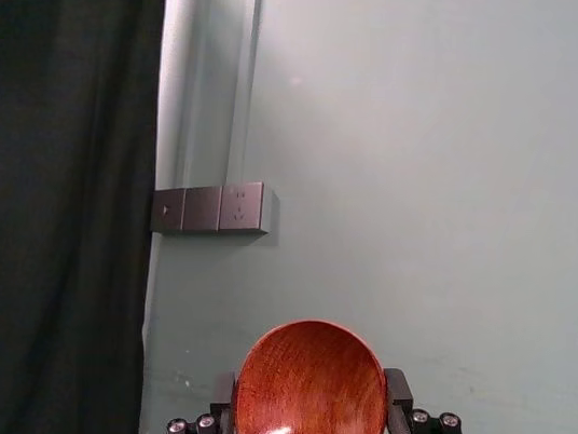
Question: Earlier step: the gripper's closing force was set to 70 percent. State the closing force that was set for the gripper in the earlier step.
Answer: 70 percent

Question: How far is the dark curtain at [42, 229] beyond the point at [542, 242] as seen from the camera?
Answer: about 16.0 cm

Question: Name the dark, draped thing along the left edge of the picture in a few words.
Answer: A black curtain

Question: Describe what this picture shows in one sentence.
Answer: A gripper holds a rounded, reddish-brown wooden object in front of a pale wall with a row of switch and socket boxes beside a dark curtain.

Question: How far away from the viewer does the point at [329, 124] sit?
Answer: about 77.0 cm

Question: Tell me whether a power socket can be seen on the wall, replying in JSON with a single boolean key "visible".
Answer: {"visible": true}

